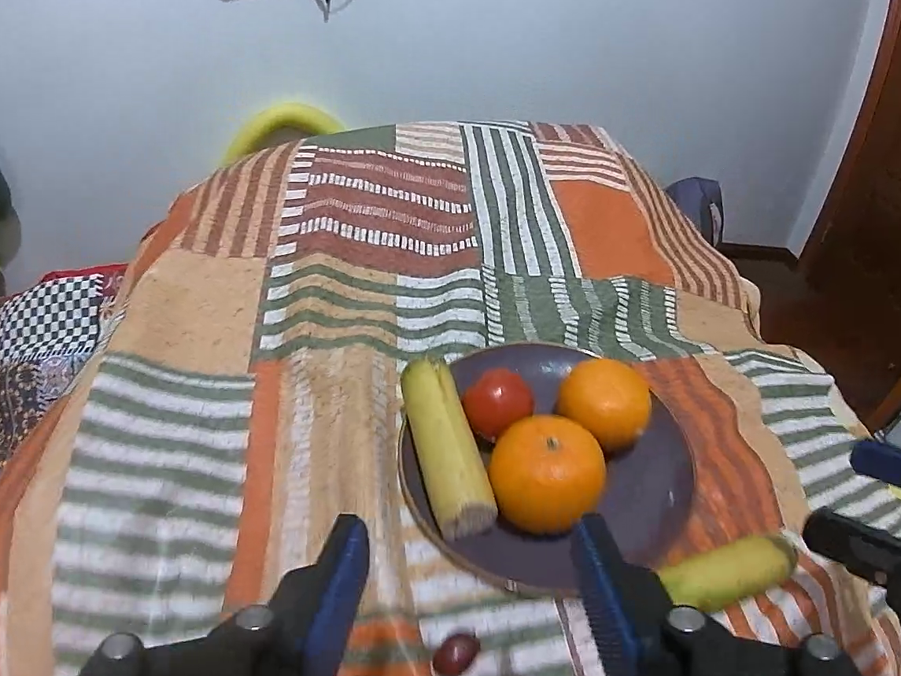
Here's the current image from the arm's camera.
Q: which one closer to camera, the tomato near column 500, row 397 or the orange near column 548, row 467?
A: The orange
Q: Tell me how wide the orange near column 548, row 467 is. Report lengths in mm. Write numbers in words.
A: Sixty-three millimetres
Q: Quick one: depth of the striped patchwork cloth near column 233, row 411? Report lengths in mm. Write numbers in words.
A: Three hundred seven millimetres
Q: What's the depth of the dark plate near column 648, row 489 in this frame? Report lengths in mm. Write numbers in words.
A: Two hundred ninety-eight millimetres
